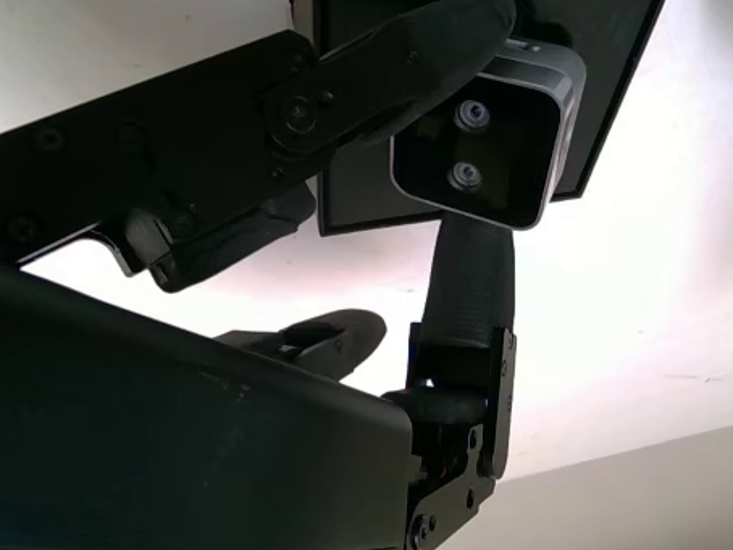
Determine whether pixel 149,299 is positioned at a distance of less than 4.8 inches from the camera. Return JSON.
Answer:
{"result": false}
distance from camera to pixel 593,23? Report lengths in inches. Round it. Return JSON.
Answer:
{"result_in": 6}
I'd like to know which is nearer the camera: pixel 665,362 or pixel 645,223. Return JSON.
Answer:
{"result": "pixel 645,223"}
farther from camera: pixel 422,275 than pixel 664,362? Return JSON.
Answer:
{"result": false}
